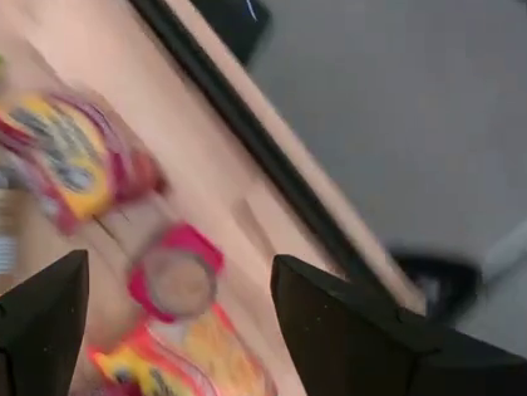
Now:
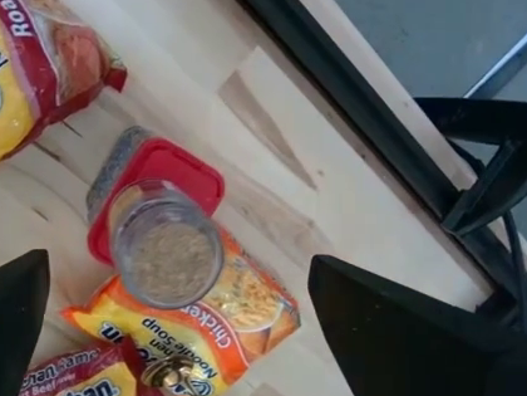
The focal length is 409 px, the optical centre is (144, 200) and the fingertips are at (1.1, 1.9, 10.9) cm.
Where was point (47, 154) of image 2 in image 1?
[107, 233]
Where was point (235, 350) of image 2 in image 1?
out of view
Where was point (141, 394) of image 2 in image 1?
out of view
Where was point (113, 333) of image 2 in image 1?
[125, 378]
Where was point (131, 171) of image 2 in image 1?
[165, 241]
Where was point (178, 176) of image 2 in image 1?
[195, 248]
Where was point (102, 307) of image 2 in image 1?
[120, 353]
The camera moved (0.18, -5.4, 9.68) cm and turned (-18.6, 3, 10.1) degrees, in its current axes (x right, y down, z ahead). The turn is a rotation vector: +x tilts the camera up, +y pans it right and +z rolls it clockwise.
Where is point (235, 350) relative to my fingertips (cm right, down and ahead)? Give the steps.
Same point in image 1: out of view, so can't triangulate
Estimated depth ≈ 28.0 cm
Right of the camera = (x − centre x) × depth / focal length = (235 − 144) × 28.0 / 409 = 6.2 cm
Down from the camera = (y − centre y) × depth / focal length = (350 − 200) × 28.0 / 409 = 10.3 cm
Offset = (right, down, depth) − fingertips = (6.2, 10.3, 28.0) − (1.1, 1.9, 10.9) = (5.1, 8.4, 17.1) cm
Would the fingertips close on that exact spot? no
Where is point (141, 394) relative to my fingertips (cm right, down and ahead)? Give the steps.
Same point in image 1: out of view, so can't triangulate
Estimated depth ≈ 27.0 cm
Right of the camera = (x − centre x) × depth / focal length = (141 − 144) × 27.0 / 409 = -0.2 cm
Down from the camera = (y − centre y) × depth / focal length = (394 − 200) × 27.0 / 409 = 12.8 cm
Offset = (right, down, depth) − fingertips = (-0.2, 12.8, 27.0) − (1.1, 1.9, 10.9) = (-1.3, 10.9, 16.1) cm
Would the fingertips close on that exact spot? no
